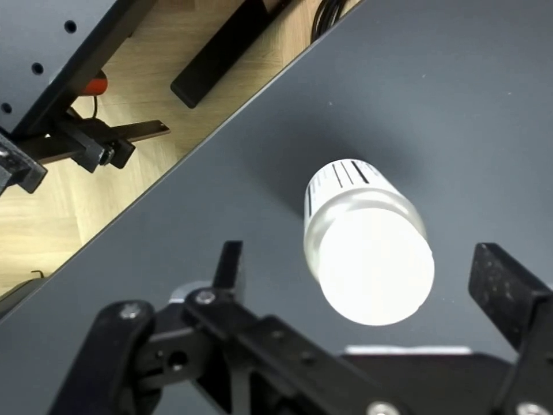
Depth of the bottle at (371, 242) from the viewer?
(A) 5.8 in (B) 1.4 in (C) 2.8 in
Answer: A
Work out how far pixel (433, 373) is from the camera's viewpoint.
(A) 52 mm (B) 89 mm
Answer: B
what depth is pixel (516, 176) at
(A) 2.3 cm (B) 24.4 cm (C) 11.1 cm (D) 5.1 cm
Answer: B
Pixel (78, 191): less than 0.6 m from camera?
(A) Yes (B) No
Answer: B
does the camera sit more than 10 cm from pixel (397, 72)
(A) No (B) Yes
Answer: B
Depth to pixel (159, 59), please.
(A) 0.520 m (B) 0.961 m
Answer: B
